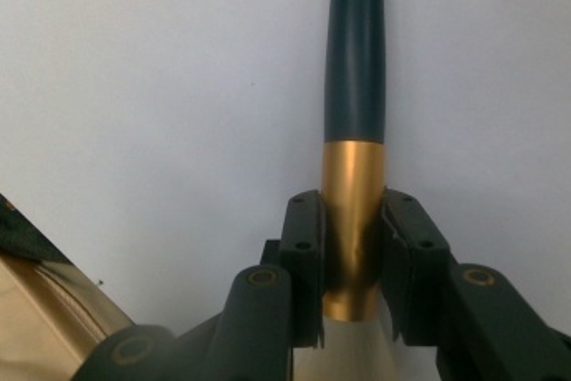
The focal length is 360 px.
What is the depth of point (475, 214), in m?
0.10
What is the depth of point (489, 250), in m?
0.10
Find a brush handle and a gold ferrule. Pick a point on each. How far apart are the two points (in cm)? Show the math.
Brush handle: at (355, 83), depth ≈ 8.2 cm
Gold ferrule: at (355, 158), depth ≈ 8.2 cm
Gap across the image ≈ 1.7 cm
Depth gap = 8.2 − 8.2 = 0.0 cm
Distance = √(gap across the image² + depth gap²) = √(1.7² + 0.0²) = 1.7 cm
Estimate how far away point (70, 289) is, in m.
0.21
